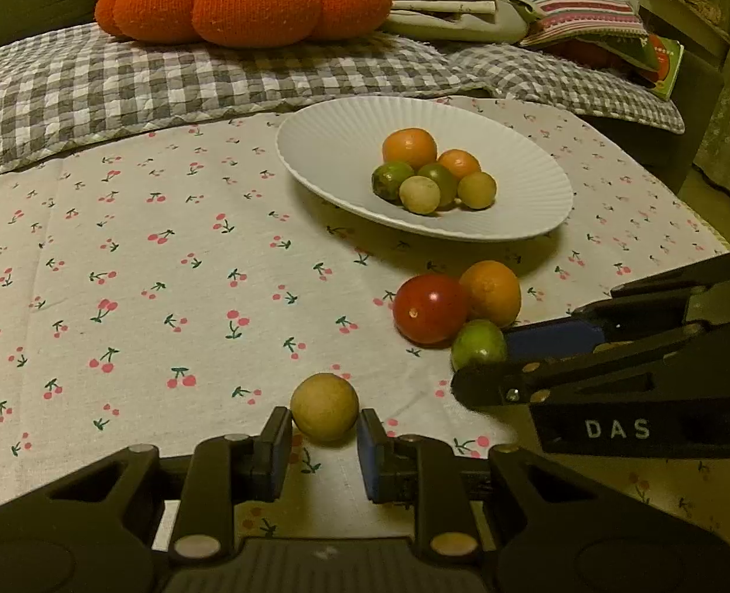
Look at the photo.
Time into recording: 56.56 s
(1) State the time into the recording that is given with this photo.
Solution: The time into the recording is 56.56 s.
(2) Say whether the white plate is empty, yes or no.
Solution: No, the plate has several small round fruits on it.
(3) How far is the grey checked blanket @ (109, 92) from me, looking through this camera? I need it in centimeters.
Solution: 32.3
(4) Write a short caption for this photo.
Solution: Two grippers handle small round fruits on a cherry-print tablecloth beside a white plate.
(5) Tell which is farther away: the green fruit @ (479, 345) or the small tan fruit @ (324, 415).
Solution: green fruit
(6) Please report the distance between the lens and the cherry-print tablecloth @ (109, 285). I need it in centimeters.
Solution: 21.8
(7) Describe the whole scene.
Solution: Two dark grippers are working over a pale tablecloth printed with small cherries, one holding a tan round item and the other beside a small green one. A red and an orange round fruit sit nearby, and a white plate behind them holds more small round fruits. Grey and white checked fabric and an orange knitted cushion are in the background.
